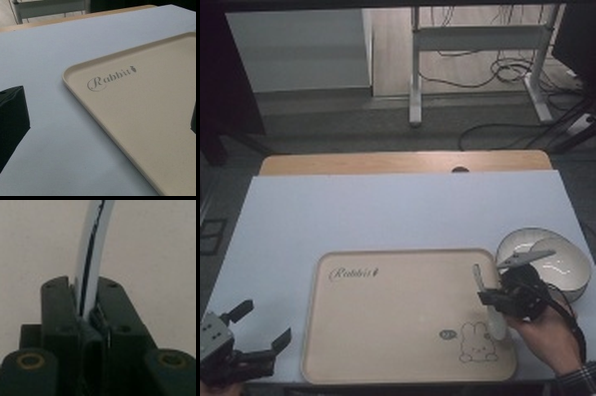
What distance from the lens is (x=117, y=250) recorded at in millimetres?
164

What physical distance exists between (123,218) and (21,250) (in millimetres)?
52

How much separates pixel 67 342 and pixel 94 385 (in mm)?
14

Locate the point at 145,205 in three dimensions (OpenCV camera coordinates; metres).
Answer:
(0.022, -0.044, 0.169)

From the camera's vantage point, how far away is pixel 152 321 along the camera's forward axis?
0.153m

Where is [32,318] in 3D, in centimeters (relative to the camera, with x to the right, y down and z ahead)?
(-3.0, 0.9, 15.6)

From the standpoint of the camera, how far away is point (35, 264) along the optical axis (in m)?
0.164

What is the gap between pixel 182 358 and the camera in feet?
0.248

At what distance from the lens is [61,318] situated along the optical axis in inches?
3.34

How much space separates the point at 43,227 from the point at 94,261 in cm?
8.1

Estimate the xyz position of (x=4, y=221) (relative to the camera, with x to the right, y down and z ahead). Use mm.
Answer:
(-48, -39, 172)

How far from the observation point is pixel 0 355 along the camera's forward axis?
0.152 metres

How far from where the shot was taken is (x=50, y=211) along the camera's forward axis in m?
0.172

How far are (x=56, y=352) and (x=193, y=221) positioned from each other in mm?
113

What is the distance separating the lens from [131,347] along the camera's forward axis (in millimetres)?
78

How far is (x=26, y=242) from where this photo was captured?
0.549ft
